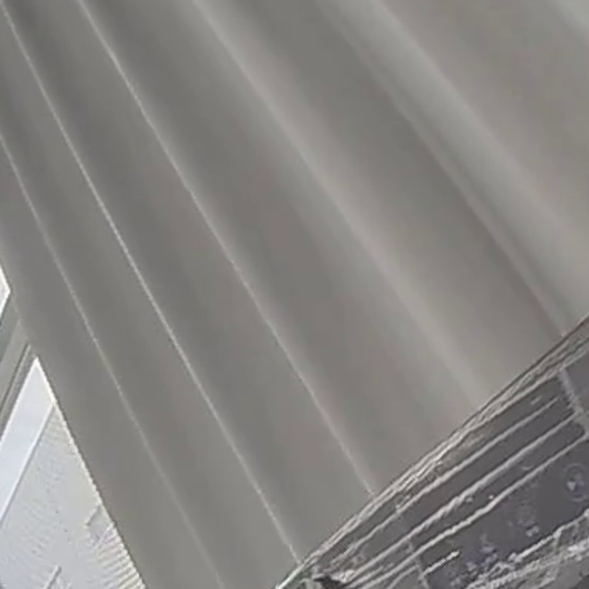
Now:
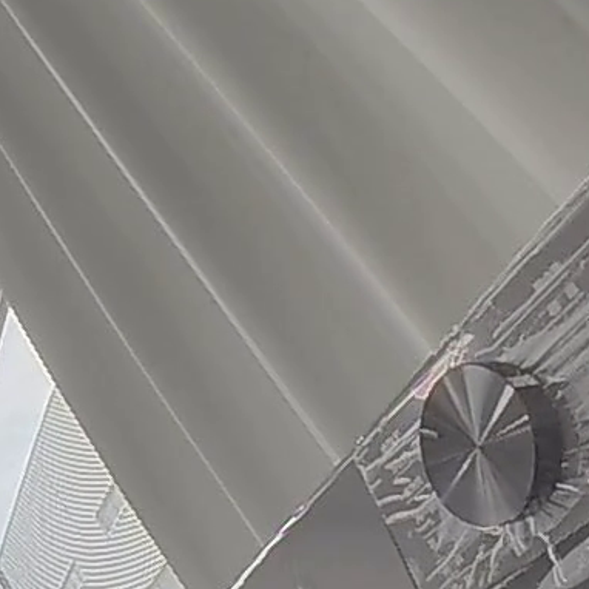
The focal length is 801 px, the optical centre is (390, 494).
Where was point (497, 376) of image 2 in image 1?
[326, 588]
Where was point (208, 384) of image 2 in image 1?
[200, 475]
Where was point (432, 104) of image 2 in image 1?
[383, 297]
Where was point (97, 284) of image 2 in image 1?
[119, 379]
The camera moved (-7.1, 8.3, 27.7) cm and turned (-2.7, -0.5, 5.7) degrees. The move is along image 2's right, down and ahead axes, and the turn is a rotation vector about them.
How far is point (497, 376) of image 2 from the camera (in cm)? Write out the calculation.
In image 1: (326, 588)
Lens distortion: small
Corrected for the turn = (326, 588) rotated by (2.7, 0.5, -5.7) degrees = (341, 555)
Parallax in y = 555 − 376 = 179 px
Pixels from centre = 555 − 494 = 61 px
Depth = (focal length × move down − pixels from centre × move ahead) / parallax = (801 × 8.3 − 61 × 27.7) / 179 = (6648.3 − 1689.7) / 179 = 4958.6 / 179 = 27.7 cm
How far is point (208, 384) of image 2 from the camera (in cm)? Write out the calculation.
In image 1: (200, 475)
Lens distortion: small
Corrected for the turn = (200, 475) rotated by (2.7, 0.5, -5.7) degrees = (204, 456)
Parallax in y = 456 − 384 = 72 px
Pixels from centre = 456 − 494 = -38 px
Depth = (focal length × move down − pixels from centre × move ahead) / parallax = (801 × 8.3 − (-38) × 27.7) / 72 = (6648.3 − (-1052.6)) / 72 = 7700.9 / 72 = 107.0 cm
